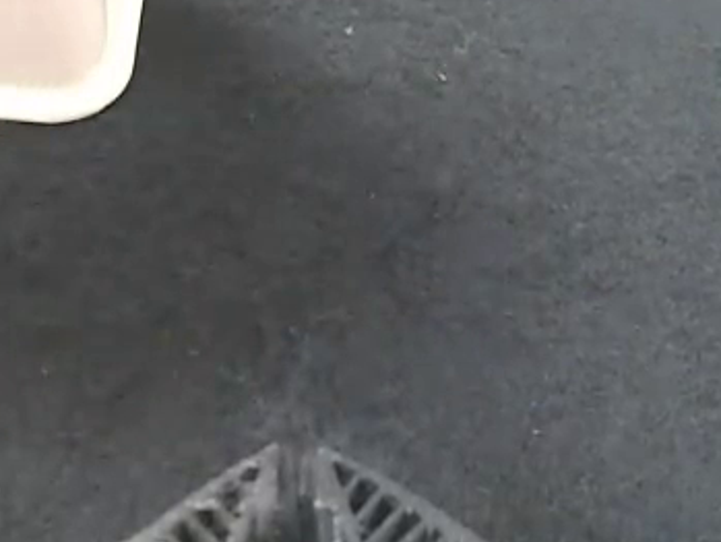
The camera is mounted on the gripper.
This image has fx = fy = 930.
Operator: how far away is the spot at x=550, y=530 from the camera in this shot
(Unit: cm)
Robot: 17.4 centimetres
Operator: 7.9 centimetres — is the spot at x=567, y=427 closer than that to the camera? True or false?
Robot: false
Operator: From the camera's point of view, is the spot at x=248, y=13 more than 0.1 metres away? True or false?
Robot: true
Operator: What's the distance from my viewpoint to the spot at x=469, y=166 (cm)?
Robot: 22.3 centimetres
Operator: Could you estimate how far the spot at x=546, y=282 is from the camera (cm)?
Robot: 20.5 centimetres
